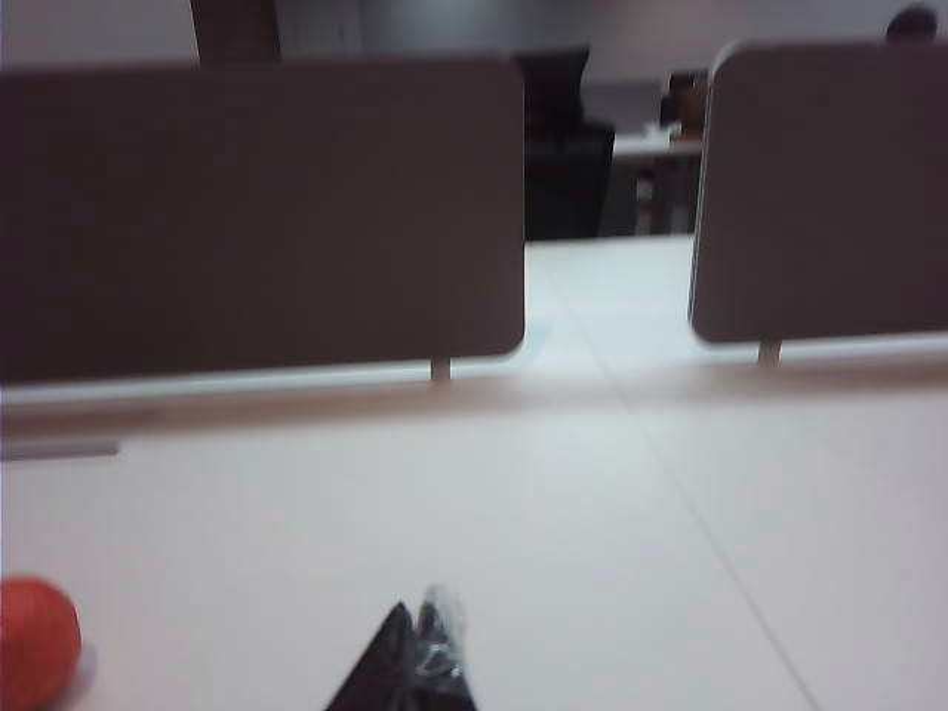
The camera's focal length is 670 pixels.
Determine, in the wrist camera frame, whether the TCP must shift up or down to point straight at the orange seen at (x=36, y=642).
down
The orange seen at (x=36, y=642) — depth?
36 cm
Relative to my fingertips, how far to the side is the orange seen at (x=36, y=642)?
left 24 cm
